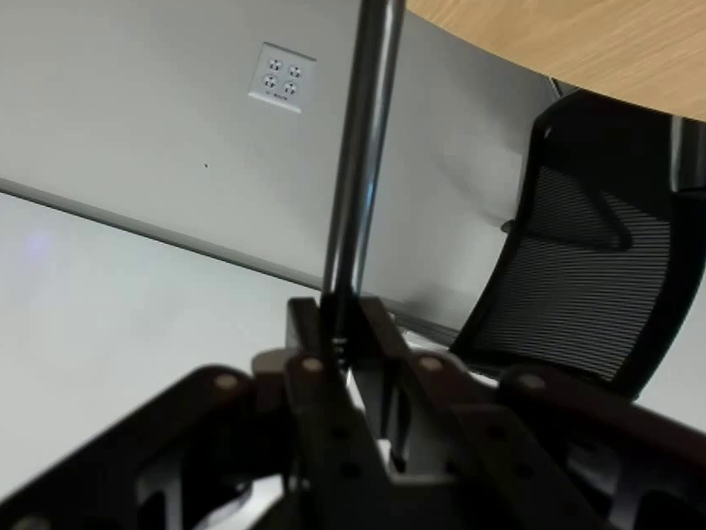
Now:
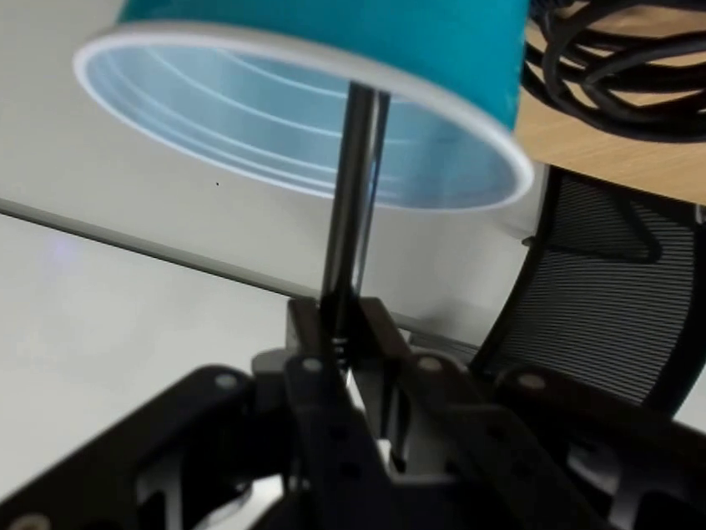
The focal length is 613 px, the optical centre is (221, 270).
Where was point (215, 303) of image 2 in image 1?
[201, 284]
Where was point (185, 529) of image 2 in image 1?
on the gripper
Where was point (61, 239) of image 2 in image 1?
[47, 216]
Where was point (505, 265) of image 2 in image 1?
[484, 252]
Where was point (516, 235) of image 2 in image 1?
[496, 223]
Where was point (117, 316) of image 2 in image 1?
[102, 295]
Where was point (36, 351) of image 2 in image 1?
[19, 329]
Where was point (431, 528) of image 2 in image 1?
on the gripper
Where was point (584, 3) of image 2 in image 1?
out of view
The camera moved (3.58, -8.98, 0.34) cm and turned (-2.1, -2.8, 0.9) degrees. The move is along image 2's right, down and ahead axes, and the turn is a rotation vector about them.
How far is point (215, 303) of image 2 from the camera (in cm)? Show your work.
Match in image 1: (201, 284)
Lens distortion: small
With the camera's turn undone = (201, 284) rotated by (2.1, 2.8, -0.9) degrees = (231, 262)
Shift in y = 262 - 303 = -41 px
Pixels from centre = 262 - 270 = -8 px
Depth = (focal length * move down - pixels from centre * move ahead) / shift = (613 * (-8.98) - (-8) * 0.34) / (-41) = (-5504.74 - (-2.72)) / (-41) = -5502.02 / (-41) = 134.2 cm
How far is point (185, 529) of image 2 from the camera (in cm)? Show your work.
Match in image 1: it moves with the camera, so can't triangulate
Estimated depth ~ 11.0 cm
